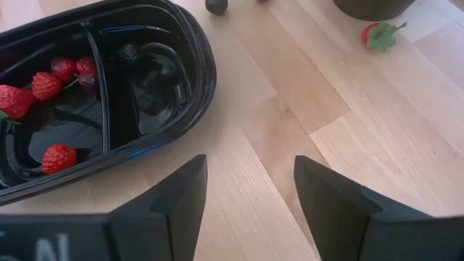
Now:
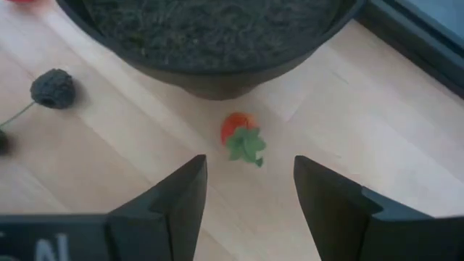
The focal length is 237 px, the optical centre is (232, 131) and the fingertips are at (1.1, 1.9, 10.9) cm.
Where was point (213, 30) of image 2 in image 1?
out of view
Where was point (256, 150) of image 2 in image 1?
[387, 45]
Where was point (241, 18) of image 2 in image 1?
out of view
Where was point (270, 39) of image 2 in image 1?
out of view
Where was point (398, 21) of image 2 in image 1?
out of view
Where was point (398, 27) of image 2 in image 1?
out of view
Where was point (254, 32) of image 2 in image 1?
out of view
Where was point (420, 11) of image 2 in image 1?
out of view
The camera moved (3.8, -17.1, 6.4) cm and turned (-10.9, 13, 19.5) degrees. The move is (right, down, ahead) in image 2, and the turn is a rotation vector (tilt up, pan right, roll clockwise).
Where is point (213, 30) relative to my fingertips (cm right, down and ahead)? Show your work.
Same point in image 1: out of view, so can't triangulate
Estimated depth ≈ 9.1 cm
Right of the camera = (x - centre x) * depth / focal length = (213 - 232) * 9.1 / 237 = -0.7 cm
Down from the camera = (y - centre y) * depth / focal length = (30 - 131) * 9.1 / 237 = -3.9 cm
From the fingertips = (right, down, depth) - fingertips = (-0.7, -3.9, 9.1) - (1.1, 1.9, 10.9) = (-1.8, -5.8, -1.8) cm
Would the fingertips close on that exact spot? no
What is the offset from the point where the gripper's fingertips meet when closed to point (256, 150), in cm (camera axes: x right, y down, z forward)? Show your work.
Same point in image 1: (387, 45)
Lens distortion: small
Without the rotation = (387, 45) rotated by (10.9, -13, -19.5) degrees = (288, -38)
Disparity in y = -38 - 150 = -188 px
Pixels from centre = -38 - 131 = -169 px
Depth = (focal length * move down - pixels from centre * move ahead) / disparity = (237 * (-17.1) - (-169) * 6.4) / (-188) = (-4052.7 - (-1081.6)) / (-188) = -2971.1 / (-188) = 15.8 cm
Right of the camera = (x - centre x) * depth / focal length = (256 - 232) * 15.8 / 237 = 1.6 cm
Down from the camera = (y - centre y) * depth / focal length = (150 - 131) * 15.8 / 237 = 1.3 cm
From the fingertips = (right, down, depth) - fingertips = (1.6, 1.3, 15.8) - (1.1, 1.9, 10.9) = (0.5, -0.6, 4.9) cm
Would the fingertips close on that exact spot? no
